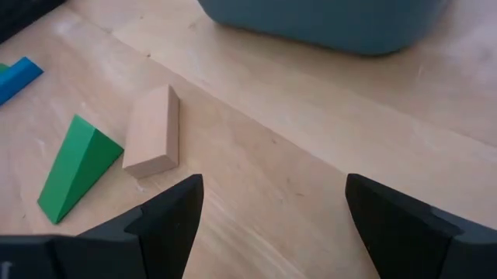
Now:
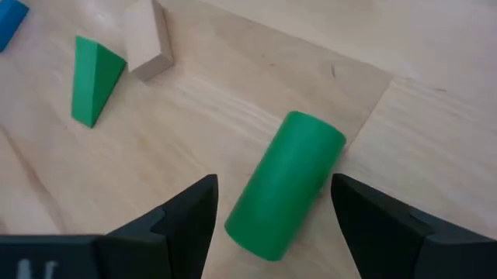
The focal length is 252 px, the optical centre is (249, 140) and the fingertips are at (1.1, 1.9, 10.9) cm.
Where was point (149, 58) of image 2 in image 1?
[149, 158]
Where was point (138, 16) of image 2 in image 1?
[150, 105]
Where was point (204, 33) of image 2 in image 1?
[220, 137]
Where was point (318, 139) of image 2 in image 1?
out of view
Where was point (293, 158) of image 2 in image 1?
out of view
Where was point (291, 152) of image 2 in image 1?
out of view
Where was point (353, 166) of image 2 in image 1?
out of view
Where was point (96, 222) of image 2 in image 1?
out of view
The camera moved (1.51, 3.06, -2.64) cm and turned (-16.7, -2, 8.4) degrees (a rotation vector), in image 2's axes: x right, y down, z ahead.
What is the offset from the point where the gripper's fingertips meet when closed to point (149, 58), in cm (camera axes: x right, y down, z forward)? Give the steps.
Same point in image 1: (149, 158)
Lens distortion: small
With the camera's turn undone = (149, 158) rotated by (16.7, 2, -8.4) degrees = (156, 98)
Shift in y = 98 − 58 = 40 px
Pixels from centre = 98 − 140 = -42 px
Depth = (focal length × move down − pixels from centre × move ahead) / shift = (252 × 3.06 − (-42) × (-2.64)) / 40 = (771.12 − 110.88) / 40 = 660.24 / 40 = 16.5 cm
Right of the camera = (x − centre x) × depth / focal length = (149 − 249) × 16.5 / 252 = -6.5 cm
Down from the camera = (y − centre y) × depth / focal length = (58 − 140) × 16.5 / 252 = -5.4 cm
Offset = (right, down, depth) − fingertips = (-6.5, -5.4, 16.5) − (1.1, 1.9, 10.9) = (-7.6, -7.3, 5.6) cm
If I closed now, would that point be between the fingertips? no
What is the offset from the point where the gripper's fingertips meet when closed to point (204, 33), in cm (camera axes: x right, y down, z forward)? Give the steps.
Same point in image 1: (220, 137)
Lens distortion: small
With the camera's turn undone = (220, 137) rotated by (16.7, 2, -8.4) degrees = (222, 65)
Shift in y = 65 − 33 = 32 px
Pixels from centre = 65 − 140 = -75 px
Depth = (focal length × move down − pixels from centre × move ahead) / shift = (252 × 3.06 − (-75) × (-2.64)) / 32 = (771.12 − 198) / 32 = 573.12 / 32 = 17.9 cm
Right of the camera = (x − centre x) × depth / focal length = (204 − 249) × 17.9 / 252 = -3.2 cm
Down from the camera = (y − centre y) × depth / focal length = (33 − 140) × 17.9 / 252 = -7.6 cm
Offset = (right, down, depth) − fingertips = (-3.2, -7.6, 17.9) − (1.1, 1.9, 10.9) = (-4.3, -9.5, 7.0) cm
If I closed now, would that point be between the fingertips? no
